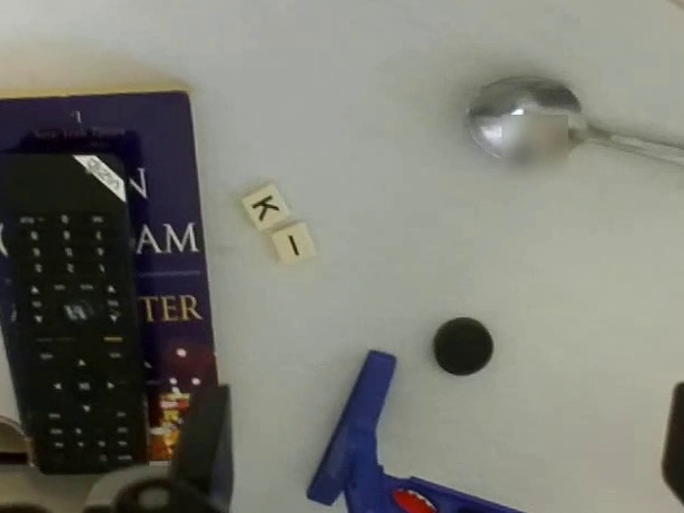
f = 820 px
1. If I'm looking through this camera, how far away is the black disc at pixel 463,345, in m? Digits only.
0.438
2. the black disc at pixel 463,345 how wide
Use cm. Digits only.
3.2
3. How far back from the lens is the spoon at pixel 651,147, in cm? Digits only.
39.8
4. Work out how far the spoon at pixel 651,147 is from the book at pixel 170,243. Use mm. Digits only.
238
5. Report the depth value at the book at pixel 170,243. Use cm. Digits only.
38.8
